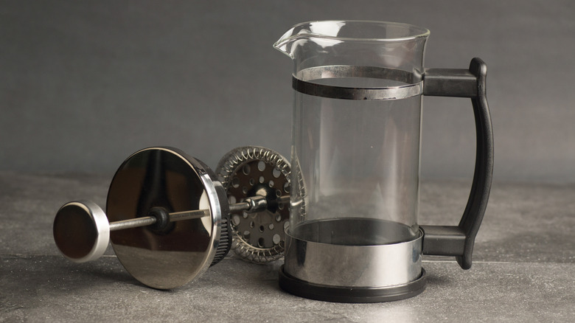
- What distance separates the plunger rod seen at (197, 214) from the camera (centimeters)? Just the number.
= 66.1
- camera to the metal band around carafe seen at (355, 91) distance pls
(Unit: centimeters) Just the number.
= 64.3
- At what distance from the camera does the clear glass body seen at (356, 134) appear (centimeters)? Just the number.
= 66.7
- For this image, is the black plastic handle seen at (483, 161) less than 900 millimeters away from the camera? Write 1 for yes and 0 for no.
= 1
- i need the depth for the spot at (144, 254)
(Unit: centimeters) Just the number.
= 68.3
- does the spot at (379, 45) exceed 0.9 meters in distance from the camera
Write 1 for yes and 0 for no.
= 0
